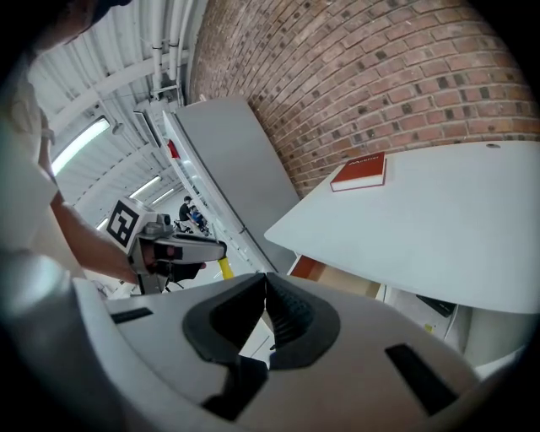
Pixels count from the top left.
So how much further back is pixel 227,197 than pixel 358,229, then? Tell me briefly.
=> My estimate is 479 mm.
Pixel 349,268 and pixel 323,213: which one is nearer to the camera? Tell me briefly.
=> Pixel 349,268 is closer to the camera.
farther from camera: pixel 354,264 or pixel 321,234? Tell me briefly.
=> My answer is pixel 321,234.
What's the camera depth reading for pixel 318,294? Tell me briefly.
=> Estimated at 63 mm.
